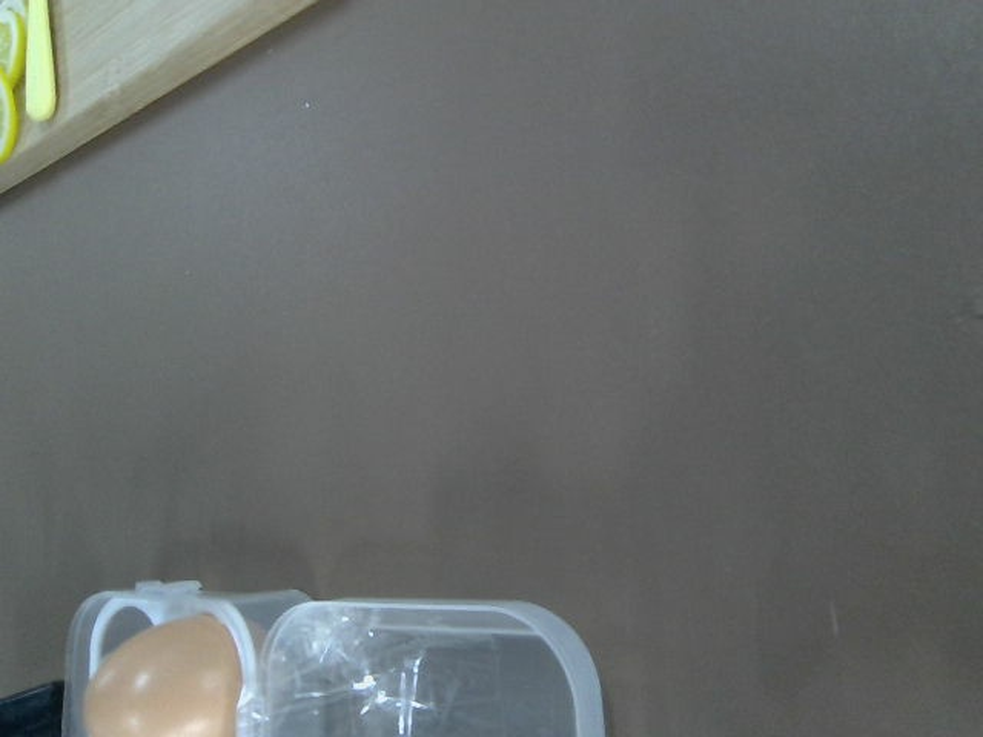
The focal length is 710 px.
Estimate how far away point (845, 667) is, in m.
0.16
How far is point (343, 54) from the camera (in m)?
0.28
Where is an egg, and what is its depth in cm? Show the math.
Pixel: (169, 682)
Edge pixels: (95, 676), (240, 676)
Apparent size = 240 − 95 = 145 px
Actual size ≈ 4.3 cm
Distance = focal length × actual size ÷ apparent size = 710 × 4.3 ÷ 145 = 21.1 cm
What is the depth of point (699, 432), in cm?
18.6
